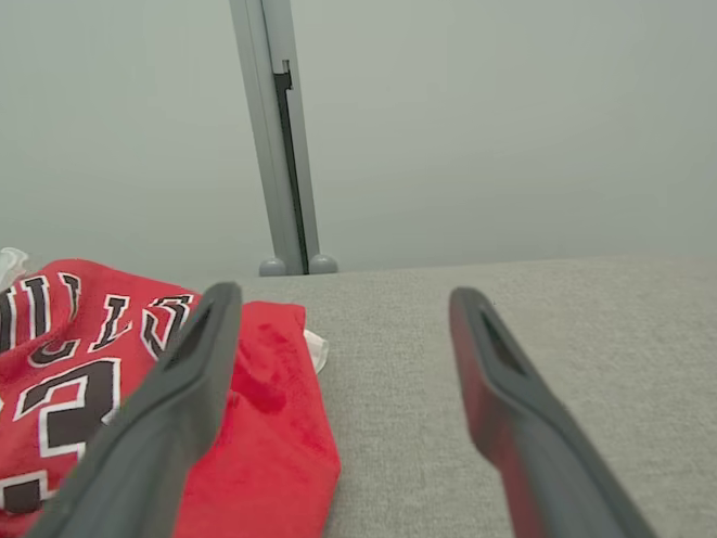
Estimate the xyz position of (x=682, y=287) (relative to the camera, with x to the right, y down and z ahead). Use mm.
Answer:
(229, 13, 374)

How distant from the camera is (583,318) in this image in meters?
0.343

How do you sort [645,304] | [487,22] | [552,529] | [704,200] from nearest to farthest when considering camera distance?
[552,529]
[645,304]
[487,22]
[704,200]

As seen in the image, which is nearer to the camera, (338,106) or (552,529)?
(552,529)

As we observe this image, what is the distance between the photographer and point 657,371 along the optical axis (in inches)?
11.48

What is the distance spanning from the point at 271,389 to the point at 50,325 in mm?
110

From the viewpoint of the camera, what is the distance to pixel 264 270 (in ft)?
2.418

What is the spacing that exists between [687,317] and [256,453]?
0.282m

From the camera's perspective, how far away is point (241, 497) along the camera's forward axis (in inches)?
7.69

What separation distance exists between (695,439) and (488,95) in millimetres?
471

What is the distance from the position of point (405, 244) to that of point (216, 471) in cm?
53.4

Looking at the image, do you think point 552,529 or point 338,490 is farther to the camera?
point 338,490

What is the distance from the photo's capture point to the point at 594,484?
66 millimetres

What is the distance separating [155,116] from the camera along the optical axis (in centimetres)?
64.9

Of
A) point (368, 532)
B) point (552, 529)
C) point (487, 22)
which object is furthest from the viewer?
point (487, 22)

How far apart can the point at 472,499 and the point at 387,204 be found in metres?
0.500

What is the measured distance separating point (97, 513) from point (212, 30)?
0.636m

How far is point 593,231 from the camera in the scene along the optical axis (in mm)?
694

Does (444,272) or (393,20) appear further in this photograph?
(393,20)

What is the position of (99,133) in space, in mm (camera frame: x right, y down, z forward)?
(-326, -171, 661)

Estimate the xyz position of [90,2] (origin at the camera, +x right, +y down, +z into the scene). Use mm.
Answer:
(-304, -303, 593)

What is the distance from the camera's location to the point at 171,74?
62.6 cm

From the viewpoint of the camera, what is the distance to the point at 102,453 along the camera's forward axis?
0.068m
